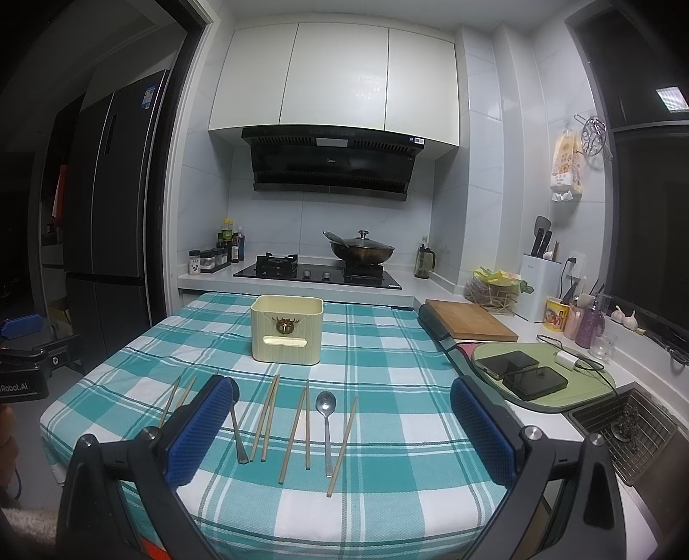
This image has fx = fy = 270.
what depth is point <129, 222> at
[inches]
35.2 inches.

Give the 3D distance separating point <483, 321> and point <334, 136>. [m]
1.025 metres.

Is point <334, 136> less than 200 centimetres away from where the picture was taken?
Yes.

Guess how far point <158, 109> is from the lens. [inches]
29.3 inches.

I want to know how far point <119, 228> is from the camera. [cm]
90.3 centimetres.

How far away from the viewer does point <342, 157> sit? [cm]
126.0 centimetres.

